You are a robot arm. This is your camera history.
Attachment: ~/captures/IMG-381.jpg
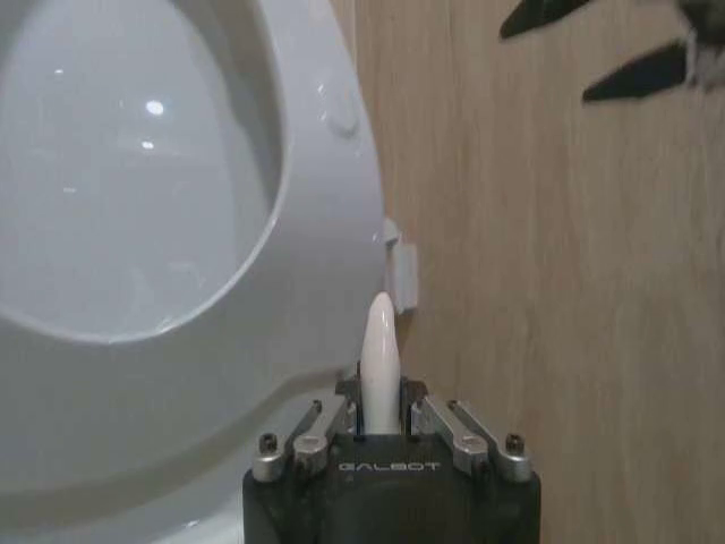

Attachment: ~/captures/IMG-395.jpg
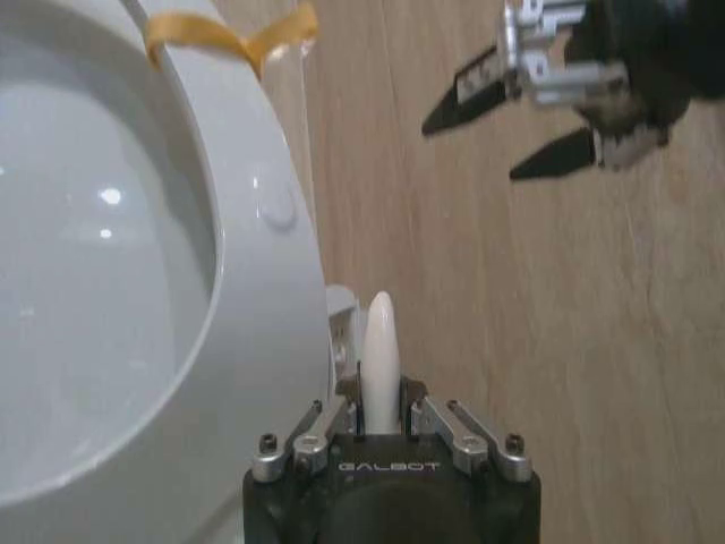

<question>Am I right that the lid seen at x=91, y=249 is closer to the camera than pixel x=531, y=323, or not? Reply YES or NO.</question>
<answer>YES</answer>
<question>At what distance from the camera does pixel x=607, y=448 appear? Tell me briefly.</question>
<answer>Around 41.0 cm.</answer>
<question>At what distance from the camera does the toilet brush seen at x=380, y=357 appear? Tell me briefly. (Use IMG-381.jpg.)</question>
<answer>About 18.3 cm.</answer>
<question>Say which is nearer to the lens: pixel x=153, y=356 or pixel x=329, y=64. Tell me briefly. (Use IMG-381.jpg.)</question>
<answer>Going with pixel x=153, y=356.</answer>
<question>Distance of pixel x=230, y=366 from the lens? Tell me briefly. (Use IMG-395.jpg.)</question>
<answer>Its depth is about 22.7 cm.</answer>
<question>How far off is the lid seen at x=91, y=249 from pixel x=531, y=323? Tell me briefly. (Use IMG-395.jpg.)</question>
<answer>They're about 47.5 cm apart.</answer>
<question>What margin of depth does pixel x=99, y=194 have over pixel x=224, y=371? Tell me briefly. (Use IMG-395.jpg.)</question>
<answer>Pixel x=99, y=194 sits 7.4 cm further back.</answer>
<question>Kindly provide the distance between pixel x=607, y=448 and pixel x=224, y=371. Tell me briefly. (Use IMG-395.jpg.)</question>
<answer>The distance is about 41.8 cm.</answer>
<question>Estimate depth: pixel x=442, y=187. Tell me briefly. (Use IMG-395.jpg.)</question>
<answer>I'd say 58.6 cm.</answer>
